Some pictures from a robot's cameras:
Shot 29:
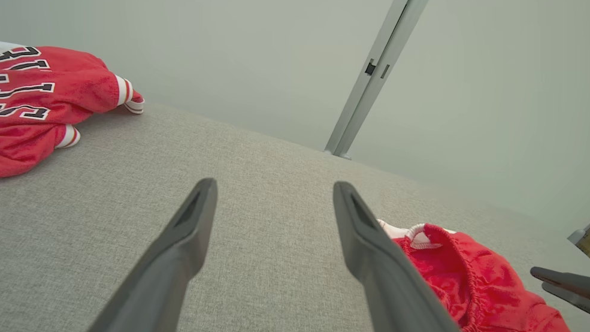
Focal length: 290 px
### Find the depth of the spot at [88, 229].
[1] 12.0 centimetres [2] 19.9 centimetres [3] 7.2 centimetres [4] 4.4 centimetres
[2]

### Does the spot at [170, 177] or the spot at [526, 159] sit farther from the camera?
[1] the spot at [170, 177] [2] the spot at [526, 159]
[2]

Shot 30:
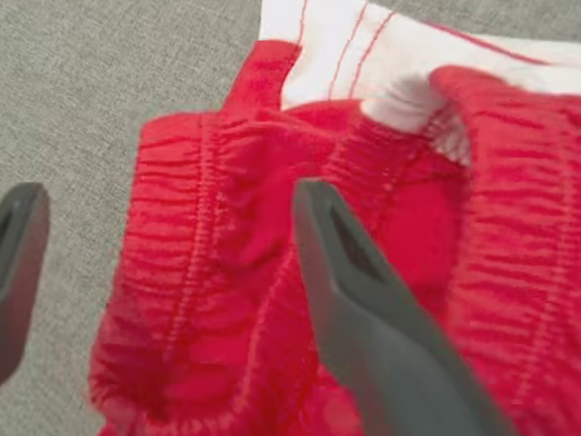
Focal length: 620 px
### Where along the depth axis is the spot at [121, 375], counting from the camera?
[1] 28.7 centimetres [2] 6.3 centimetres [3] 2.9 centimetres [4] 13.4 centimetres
[4]

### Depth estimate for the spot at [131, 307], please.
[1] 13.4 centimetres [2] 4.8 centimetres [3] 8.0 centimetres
[1]

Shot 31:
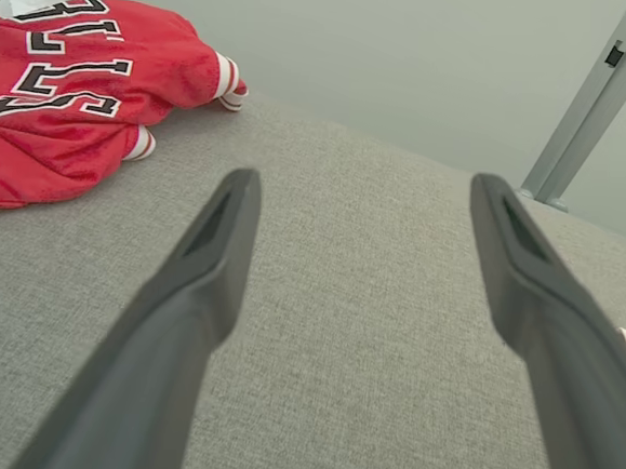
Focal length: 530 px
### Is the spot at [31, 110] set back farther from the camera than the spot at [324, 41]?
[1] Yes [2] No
[2]

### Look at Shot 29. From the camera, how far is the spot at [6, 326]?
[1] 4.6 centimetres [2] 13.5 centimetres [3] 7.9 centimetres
[2]

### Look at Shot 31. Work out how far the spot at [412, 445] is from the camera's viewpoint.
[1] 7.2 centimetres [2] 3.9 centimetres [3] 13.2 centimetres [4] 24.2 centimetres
[4]

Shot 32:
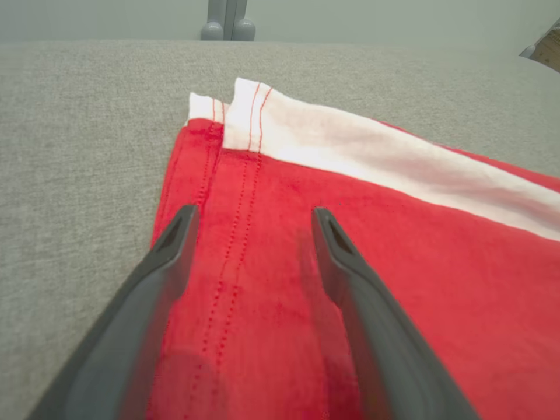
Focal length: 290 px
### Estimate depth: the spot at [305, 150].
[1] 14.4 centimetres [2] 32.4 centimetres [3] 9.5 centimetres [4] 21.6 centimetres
[1]

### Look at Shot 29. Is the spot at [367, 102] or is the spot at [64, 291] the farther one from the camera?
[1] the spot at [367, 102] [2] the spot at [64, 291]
[1]

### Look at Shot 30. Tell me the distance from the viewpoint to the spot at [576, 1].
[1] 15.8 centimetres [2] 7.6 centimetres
[1]

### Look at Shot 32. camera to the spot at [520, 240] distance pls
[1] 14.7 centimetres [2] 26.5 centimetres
[1]

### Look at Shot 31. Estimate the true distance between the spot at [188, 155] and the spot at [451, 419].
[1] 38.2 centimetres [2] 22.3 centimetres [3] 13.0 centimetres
[2]

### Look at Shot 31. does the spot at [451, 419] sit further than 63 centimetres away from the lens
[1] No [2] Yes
[1]

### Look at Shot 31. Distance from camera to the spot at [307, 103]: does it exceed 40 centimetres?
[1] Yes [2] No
[1]

